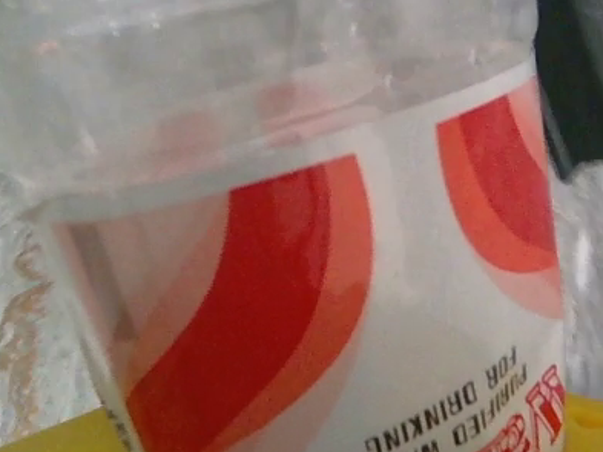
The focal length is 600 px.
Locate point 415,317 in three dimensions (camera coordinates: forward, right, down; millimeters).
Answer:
(62, 12, 9)

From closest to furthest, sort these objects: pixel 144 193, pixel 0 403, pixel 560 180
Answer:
pixel 144 193
pixel 0 403
pixel 560 180

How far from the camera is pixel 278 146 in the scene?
0.06 meters

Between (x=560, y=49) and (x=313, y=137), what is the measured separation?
24.2cm

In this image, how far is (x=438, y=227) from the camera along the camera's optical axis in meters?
0.06

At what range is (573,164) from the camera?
0.948 feet

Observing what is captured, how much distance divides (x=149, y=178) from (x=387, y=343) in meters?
0.03

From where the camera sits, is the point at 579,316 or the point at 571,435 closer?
the point at 571,435

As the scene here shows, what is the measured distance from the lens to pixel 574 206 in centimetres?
30.8

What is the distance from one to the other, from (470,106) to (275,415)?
1.43 inches

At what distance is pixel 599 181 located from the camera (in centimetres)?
31.9

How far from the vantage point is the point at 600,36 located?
0.822 ft

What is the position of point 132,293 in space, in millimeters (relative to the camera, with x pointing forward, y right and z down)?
(56, -15, 6)

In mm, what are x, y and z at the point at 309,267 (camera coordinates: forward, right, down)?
(57, 1, 4)

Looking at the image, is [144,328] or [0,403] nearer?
[144,328]

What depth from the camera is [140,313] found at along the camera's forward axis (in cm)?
5.6

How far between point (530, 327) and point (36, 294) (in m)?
0.15

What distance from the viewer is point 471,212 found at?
0.205 ft

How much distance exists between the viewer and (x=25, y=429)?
177 millimetres

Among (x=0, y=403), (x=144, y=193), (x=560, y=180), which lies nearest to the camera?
(x=144, y=193)

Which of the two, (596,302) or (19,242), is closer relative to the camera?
(19,242)
